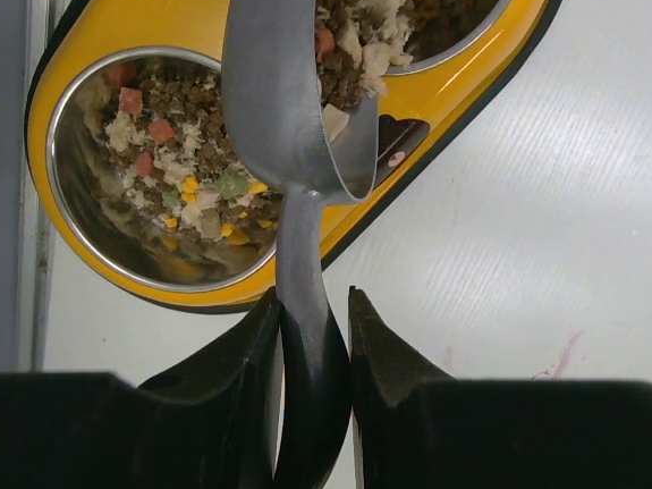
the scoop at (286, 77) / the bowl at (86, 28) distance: 162 millimetres
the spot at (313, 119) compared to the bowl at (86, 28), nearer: the spot at (313, 119)
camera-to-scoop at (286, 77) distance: 122 millimetres
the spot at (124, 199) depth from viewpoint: 291 millimetres
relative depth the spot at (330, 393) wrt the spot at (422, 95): -115 millimetres
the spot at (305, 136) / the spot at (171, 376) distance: 75 millimetres
